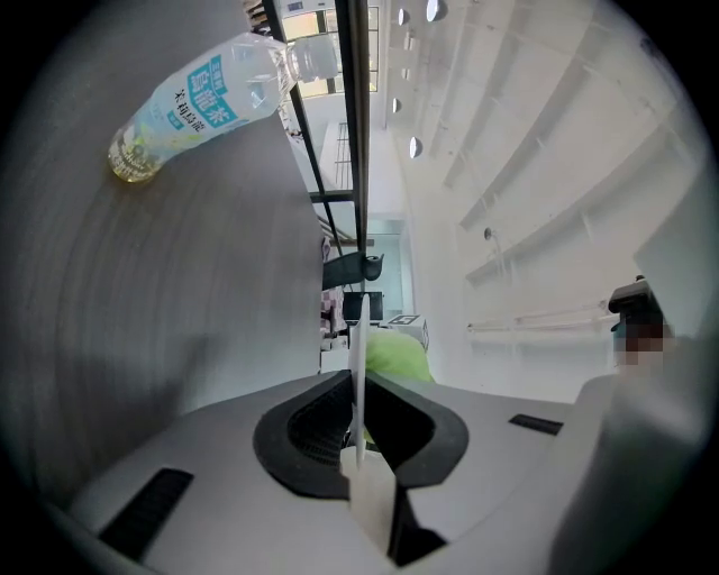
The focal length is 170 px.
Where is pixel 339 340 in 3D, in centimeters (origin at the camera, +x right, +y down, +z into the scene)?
(-44.7, 128.0, 400.2)

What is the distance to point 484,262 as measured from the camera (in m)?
2.961

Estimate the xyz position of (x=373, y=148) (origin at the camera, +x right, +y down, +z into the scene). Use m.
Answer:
(0.482, -4.415, 4.458)

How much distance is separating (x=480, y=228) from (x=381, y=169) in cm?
329.3

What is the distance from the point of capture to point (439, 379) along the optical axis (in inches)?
141.30

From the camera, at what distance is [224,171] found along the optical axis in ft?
0.675

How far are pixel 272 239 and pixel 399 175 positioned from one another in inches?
212.80

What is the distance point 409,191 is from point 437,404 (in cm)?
513.9

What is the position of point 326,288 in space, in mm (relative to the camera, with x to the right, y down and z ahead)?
(-268, -2, 1407)

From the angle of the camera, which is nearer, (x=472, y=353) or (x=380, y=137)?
(x=472, y=353)

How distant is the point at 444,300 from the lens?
3.846 metres

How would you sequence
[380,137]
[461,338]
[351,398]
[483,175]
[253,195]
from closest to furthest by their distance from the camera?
[351,398]
[253,195]
[483,175]
[461,338]
[380,137]

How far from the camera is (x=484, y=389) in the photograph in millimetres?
2598

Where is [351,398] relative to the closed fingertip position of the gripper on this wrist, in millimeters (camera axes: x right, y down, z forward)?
(-13, 19, -10)

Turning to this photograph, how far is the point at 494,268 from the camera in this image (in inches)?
108.74

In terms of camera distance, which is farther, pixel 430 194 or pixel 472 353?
pixel 430 194

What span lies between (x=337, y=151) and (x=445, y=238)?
13.836ft

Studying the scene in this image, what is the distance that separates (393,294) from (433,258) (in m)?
1.559

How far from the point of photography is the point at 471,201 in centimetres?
319.1

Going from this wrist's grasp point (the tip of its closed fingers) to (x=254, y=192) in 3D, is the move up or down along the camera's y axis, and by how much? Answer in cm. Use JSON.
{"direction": "up", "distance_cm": 26.1}

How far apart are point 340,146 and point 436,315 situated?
5742mm

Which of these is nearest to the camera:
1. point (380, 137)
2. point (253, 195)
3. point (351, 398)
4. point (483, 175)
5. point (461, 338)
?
point (351, 398)

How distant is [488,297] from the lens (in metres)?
2.933

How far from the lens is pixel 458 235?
378.6 centimetres

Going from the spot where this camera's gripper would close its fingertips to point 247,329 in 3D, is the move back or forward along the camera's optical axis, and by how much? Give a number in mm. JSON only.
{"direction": "forward", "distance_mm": 187}

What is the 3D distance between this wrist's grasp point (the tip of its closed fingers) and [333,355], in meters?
3.759

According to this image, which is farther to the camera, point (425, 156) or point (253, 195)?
point (425, 156)
